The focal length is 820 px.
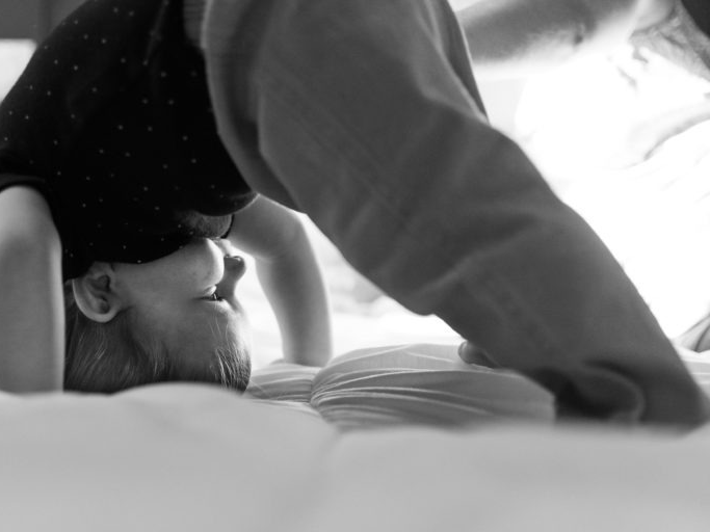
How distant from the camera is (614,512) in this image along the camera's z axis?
25 centimetres

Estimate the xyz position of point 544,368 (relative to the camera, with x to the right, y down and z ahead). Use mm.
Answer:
(95, 52, 412)

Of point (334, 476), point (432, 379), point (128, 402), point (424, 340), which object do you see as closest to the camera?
point (334, 476)

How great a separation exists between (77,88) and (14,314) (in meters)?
0.20

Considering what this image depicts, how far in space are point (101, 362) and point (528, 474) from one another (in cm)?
59

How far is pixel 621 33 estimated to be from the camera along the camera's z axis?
32.7 inches

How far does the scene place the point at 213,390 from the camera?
395mm

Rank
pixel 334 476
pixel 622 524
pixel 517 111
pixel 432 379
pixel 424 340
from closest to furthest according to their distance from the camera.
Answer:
pixel 622 524 → pixel 334 476 → pixel 432 379 → pixel 424 340 → pixel 517 111

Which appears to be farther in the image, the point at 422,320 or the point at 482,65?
the point at 422,320

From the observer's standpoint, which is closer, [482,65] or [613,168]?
[482,65]

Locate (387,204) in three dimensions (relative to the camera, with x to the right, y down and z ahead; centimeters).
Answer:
(2, -4, 47)

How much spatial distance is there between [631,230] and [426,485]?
116cm

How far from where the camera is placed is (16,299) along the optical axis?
0.62 meters

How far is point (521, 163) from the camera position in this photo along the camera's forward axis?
46 cm

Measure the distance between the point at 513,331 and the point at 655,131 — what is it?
1.18 metres

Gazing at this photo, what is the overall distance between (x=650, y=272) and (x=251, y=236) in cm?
65

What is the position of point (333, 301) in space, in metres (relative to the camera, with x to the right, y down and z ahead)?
(-0.04, 0.07, 1.57)

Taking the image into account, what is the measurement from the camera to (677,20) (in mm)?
1475

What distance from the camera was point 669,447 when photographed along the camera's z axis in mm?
305

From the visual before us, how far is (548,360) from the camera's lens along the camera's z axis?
41 cm

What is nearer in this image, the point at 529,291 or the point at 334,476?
the point at 334,476

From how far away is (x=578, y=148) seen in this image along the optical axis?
1.52 m

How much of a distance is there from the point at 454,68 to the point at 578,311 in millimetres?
256
